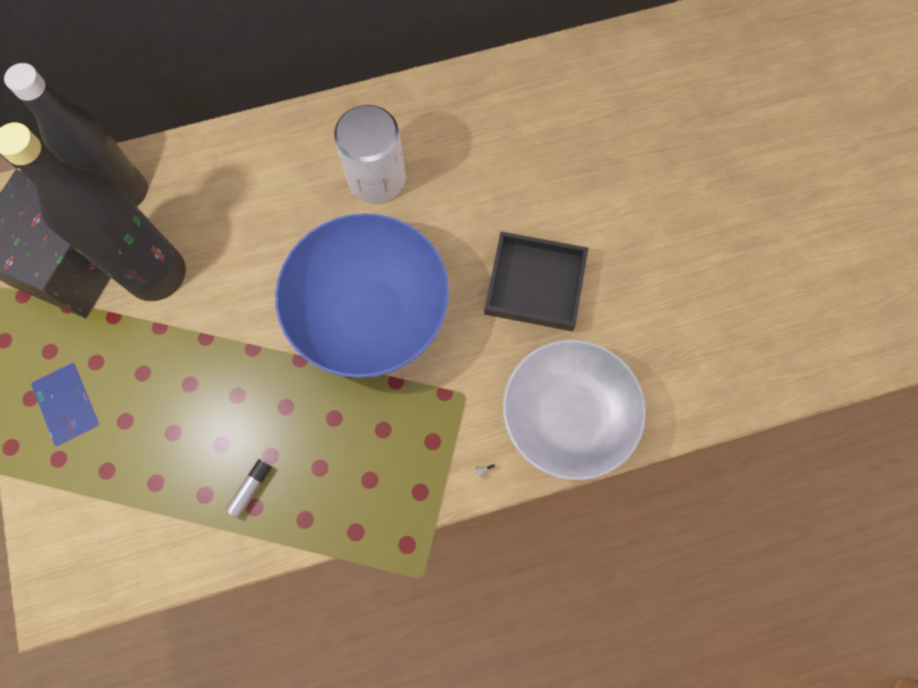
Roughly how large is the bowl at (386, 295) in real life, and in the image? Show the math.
Actual size ~ 19.6 cm
Opposite edges: (275, 295), (447, 295)
Size in pixels = 447 - 275 = 172 px
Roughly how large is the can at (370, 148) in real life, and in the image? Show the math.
Actual size ~ 12.1 cm
Opposite edges: (358, 106), (386, 201)
Size in pixels = sqrt((386 - 358)**2 + (201 - 106)**2) = 99 px
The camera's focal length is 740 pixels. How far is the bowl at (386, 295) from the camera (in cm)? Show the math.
Distance = focal length * actual size / size in pixels = 740 * 19.6 / 172 = 84.3 cm
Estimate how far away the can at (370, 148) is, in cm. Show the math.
Distance = focal length * actual size / size in pixels = 740 * 12.1 / 99 = 90.4 cm
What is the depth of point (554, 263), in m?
0.91
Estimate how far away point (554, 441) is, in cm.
84.7
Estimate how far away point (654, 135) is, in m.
0.96
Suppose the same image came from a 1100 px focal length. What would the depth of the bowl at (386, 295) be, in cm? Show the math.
Distance = focal length * actual size / size in pixels = 1100 * 19.6 / 172 = 125.3 cm
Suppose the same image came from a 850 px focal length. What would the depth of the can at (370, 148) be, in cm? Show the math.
Distance = focal length * actual size / size in pixels = 850 * 12.1 / 99 = 103.9 cm
